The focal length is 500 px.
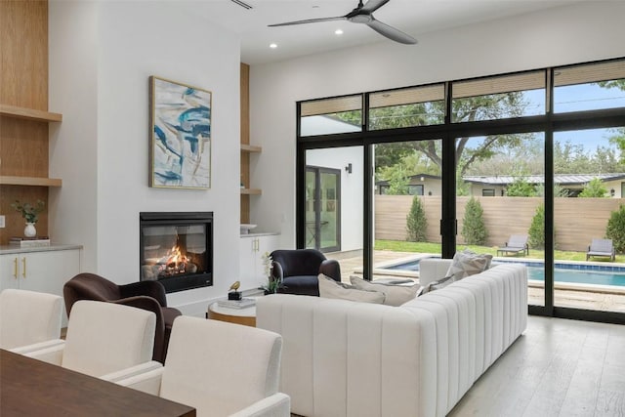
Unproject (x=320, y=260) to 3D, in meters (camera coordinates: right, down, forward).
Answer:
(0.11, 0.67, 6.44)

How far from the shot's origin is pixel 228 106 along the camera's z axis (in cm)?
621

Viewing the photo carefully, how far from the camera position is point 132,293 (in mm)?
4328

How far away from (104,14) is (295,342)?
380 centimetres

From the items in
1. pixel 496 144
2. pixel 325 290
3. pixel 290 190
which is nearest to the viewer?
pixel 325 290

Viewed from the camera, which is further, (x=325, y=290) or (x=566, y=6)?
(x=566, y=6)

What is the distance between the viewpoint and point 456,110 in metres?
6.25

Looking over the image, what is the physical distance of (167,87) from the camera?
212 inches

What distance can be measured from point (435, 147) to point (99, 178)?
158 inches

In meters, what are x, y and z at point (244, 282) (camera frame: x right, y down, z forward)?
(-0.93, 1.02, 6.86)

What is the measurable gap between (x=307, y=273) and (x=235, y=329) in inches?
188

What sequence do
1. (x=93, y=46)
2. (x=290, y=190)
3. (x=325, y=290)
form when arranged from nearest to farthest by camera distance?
(x=325, y=290)
(x=93, y=46)
(x=290, y=190)

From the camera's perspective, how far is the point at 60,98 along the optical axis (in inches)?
197

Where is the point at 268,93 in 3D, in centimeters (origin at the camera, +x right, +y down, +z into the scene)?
(-69, -179, 776)

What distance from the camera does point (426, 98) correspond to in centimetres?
648

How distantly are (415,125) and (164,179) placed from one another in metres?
3.28

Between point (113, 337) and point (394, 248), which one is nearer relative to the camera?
point (113, 337)

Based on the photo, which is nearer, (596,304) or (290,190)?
(596,304)

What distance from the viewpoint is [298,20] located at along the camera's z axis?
19.4 feet

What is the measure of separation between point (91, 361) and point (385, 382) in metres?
1.39

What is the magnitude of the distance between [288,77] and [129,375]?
635 centimetres

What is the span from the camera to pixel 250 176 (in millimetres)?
7859

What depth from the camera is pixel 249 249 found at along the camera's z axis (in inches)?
275
